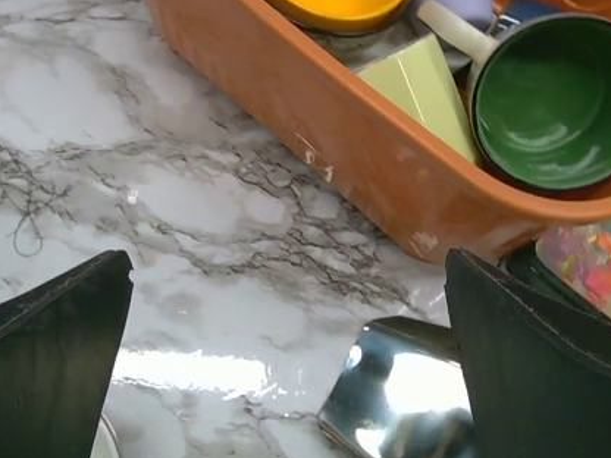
Prompt: Need depth of the spot at pixel x=30, y=446 from the camera.
A: 162 mm
B: 60 mm
C: 37 mm
D: 99 mm
Response: D: 99 mm

Prompt: Find the distance between the spot at pixel x=420, y=383 and the camera.
A: 196 mm
B: 397 mm
Response: B: 397 mm

Prompt: At what distance from the camera does the spot at pixel x=317, y=278 appear?
A: 603 mm
B: 412 mm
Response: B: 412 mm

